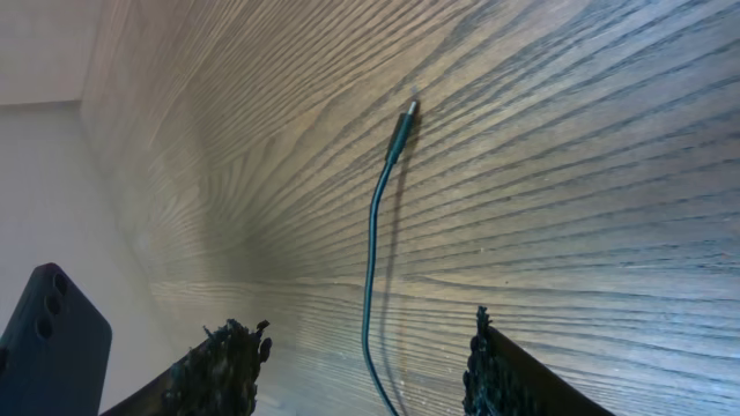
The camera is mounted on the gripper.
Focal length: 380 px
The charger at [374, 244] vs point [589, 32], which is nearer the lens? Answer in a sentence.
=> Point [589, 32] is nearer.
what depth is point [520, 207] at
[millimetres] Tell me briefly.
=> 171 mm, roughly.
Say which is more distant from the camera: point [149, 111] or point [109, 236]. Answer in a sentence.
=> My answer is point [109, 236].
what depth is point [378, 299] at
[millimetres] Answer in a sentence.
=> It's about 264 mm away.
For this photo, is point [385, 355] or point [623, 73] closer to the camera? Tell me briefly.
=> Looks like point [623, 73].
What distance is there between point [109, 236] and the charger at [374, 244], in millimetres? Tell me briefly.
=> roughly 766 mm
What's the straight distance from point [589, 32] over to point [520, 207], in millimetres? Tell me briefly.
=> About 74 mm apart.
